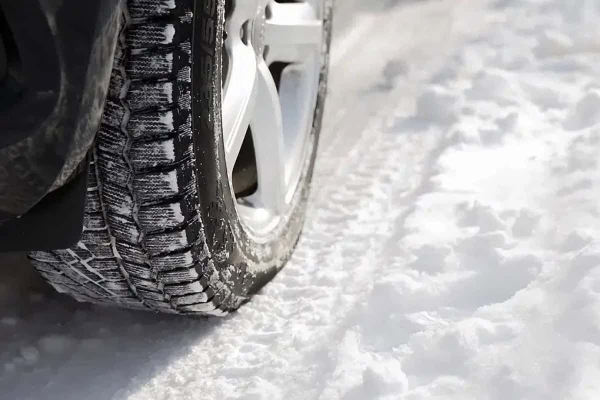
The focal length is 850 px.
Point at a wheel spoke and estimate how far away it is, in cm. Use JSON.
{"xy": [268, 141], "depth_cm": 85.5}
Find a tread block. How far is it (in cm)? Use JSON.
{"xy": [161, 152], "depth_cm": 62.4}
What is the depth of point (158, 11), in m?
0.597
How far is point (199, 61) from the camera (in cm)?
63.1
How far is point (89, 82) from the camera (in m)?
0.548
